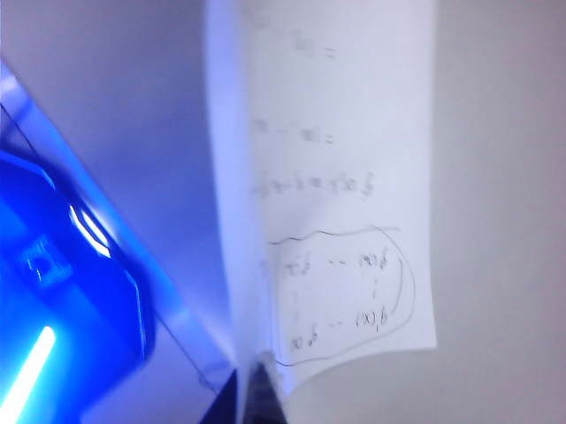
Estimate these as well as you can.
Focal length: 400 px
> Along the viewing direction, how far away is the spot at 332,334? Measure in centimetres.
Close to 21 cm.
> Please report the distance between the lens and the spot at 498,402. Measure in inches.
About 10 in.
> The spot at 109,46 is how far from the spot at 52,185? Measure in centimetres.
About 6 cm, straight-line.
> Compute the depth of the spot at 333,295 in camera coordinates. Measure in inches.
Roughly 8 in from the viewpoint.
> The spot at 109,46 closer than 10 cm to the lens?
no
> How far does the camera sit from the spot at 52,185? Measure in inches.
Approximately 7 in.
